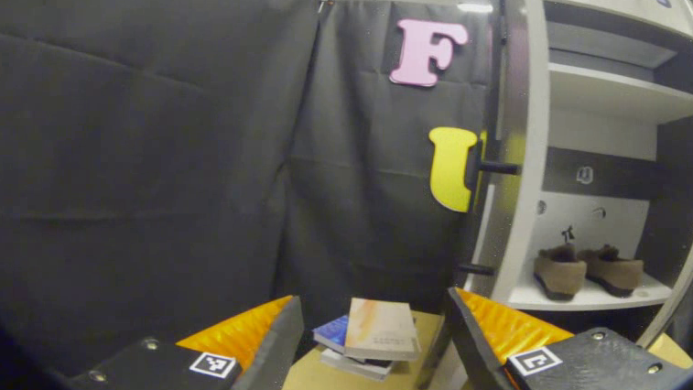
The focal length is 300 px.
Q: How far into the scene is the spot at pixel (308, 265), counting from the camera? Give it in m.
A: 1.132
Q: Which is nearest the camera out of the spot at pixel (492, 49) and the spot at pixel (424, 122)?
A: spot at pixel (492, 49)
Q: Can you estimate how far the spot at pixel (308, 265) is from the spot at pixel (492, 49)? Give it in m.
A: 1.028
